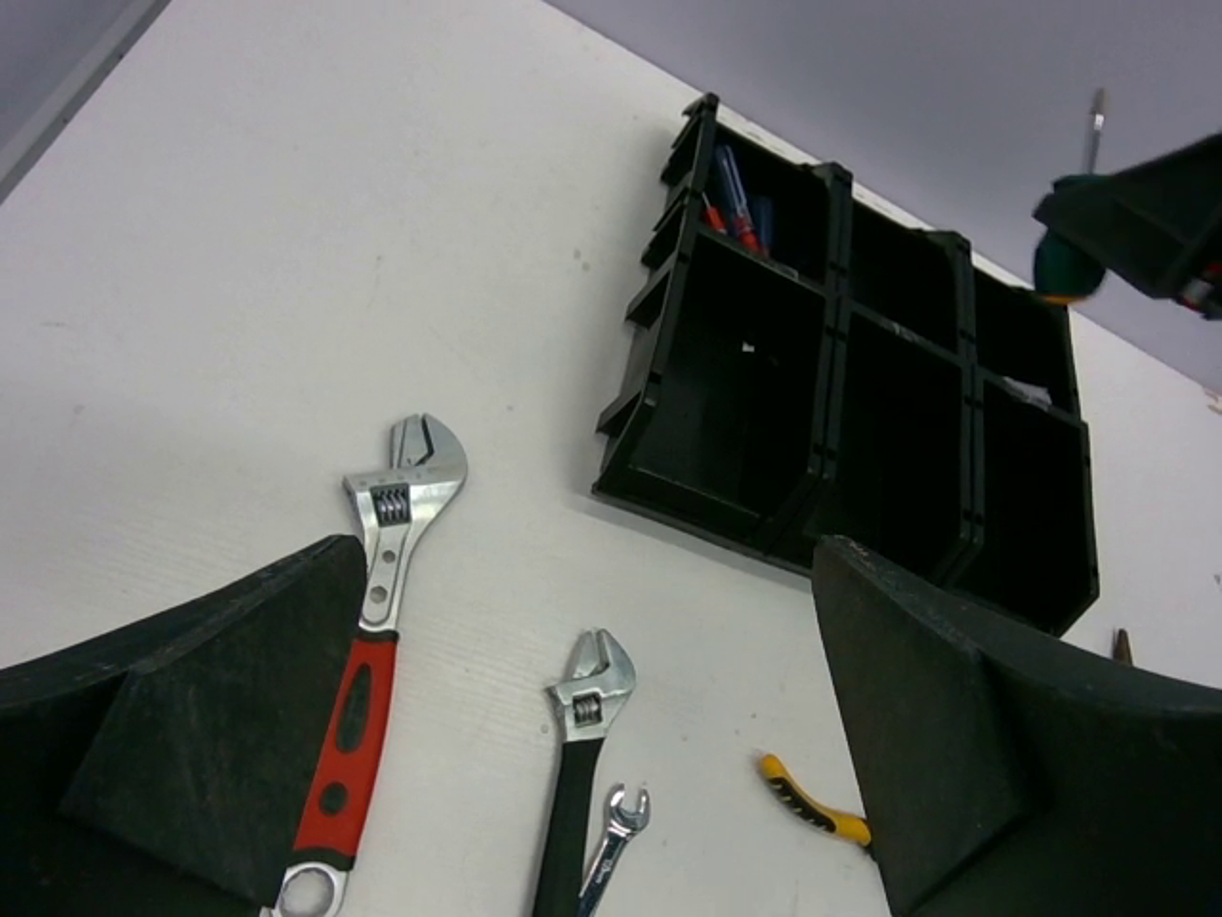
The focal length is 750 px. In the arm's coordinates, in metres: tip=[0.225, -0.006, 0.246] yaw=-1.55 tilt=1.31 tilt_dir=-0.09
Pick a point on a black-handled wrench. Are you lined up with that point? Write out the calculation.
Black-handled wrench: at (587, 702)
Going straight down, the gripper lands at: (397, 689)
Offset right in the image ≈ 0.100 m
Offset up in the image ≈ -0.002 m
Image right, in the arm's axes = (cos(yaw), sin(yaw)) = (cos(-1.55), sin(-1.55)) = (0.021, -1.000)
Image up, in the arm's axes = (-sin(yaw), cos(yaw)) = (1.000, 0.021)
Move = offset right × image right + offset up × image up = 0.100 × (0.021, -1.000) + (-0.002) × (1.000, 0.021) = (0.000, -0.100) m
Target = tip + move = (0.225, -0.006) + (0.000, -0.100) = (0.225, -0.106) m
Distance to move = √(0.000² + (-0.100)²) = 0.100 m
Lined up (within 0.02 m)? 0.100 ≥ 0.02, so no
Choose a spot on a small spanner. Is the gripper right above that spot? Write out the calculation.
Small spanner: at (625, 822)
Going straight down, the gripper lands at: (397, 689)
Offset right in the image ≈ 0.126 m
Offset up in the image ≈ -0.063 m
Image right, in the arm's axes = (cos(yaw), sin(yaw)) = (cos(-1.55), sin(-1.55)) = (0.021, -1.000)
Image up, in the arm's axes = (-sin(yaw), cos(yaw)) = (1.000, 0.021)
Move = offset right × image right + offset up × image up = 0.126 × (0.021, -1.000) + (-0.063) × (1.000, 0.021) = (-0.060, -0.127) m
Target = tip + move = (0.225, -0.006) + (-0.060, -0.127) = (0.165, -0.133) m
Distance to move = √((-0.060)² + (-0.127)²) = 0.140 m
Lined up (within 0.02 m)? 0.140 ≥ 0.02, so no
